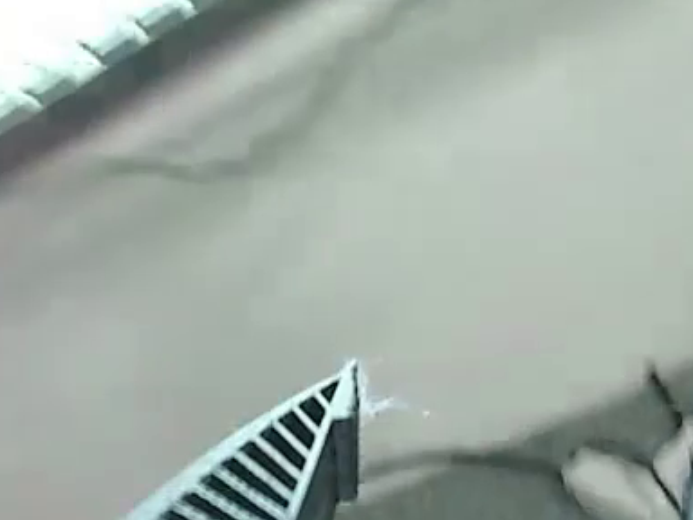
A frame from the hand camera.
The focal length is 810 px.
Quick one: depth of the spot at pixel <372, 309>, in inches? Roughly 16.6 inches
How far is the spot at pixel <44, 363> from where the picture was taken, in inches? Roughly 16.9 inches
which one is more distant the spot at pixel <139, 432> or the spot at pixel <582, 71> The spot at pixel <139, 432>
